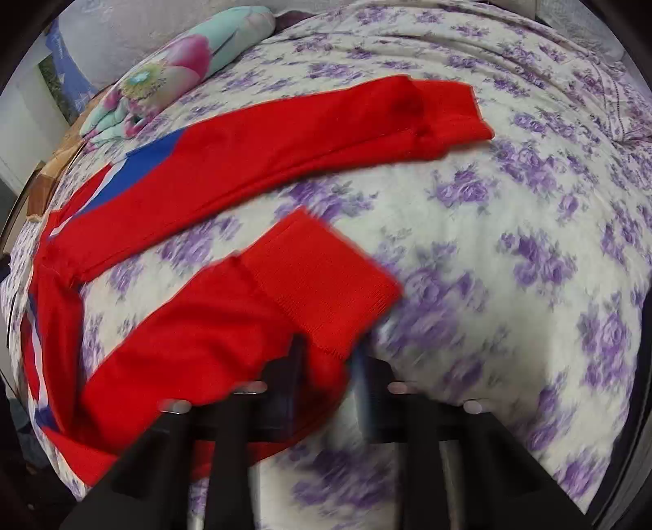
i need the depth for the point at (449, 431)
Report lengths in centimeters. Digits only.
6.3

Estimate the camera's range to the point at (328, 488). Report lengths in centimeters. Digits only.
8.8

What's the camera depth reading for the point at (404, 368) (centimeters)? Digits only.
10.9

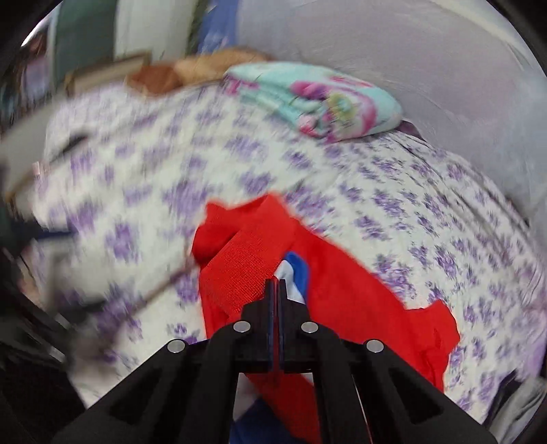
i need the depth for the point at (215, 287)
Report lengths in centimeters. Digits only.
15.7

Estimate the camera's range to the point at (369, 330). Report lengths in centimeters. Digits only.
13.9

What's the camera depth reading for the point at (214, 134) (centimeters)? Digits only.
36.0

